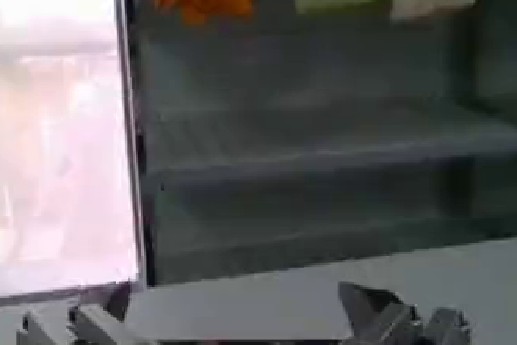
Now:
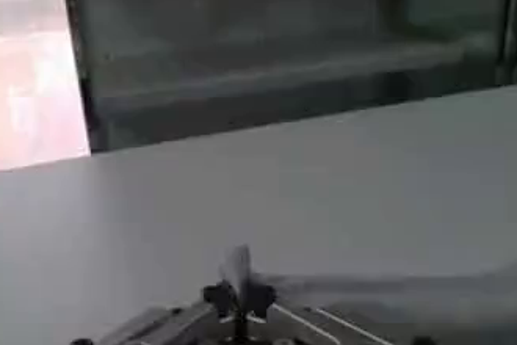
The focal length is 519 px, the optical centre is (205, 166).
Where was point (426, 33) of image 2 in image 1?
[502, 111]
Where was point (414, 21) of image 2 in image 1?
[486, 93]
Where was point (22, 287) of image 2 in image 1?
out of view
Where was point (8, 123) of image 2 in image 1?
[50, 171]
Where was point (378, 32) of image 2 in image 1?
[446, 104]
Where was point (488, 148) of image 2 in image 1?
out of view
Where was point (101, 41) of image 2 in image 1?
[153, 98]
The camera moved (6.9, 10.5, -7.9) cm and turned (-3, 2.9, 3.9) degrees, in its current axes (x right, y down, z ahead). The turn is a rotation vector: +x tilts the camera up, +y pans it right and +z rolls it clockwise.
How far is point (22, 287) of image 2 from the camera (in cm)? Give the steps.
In image 1: out of view, so can't triangulate
Depth: about 34.5 cm
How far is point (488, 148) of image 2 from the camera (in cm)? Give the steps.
In image 1: out of view, so can't triangulate
Depth: about 50.1 cm
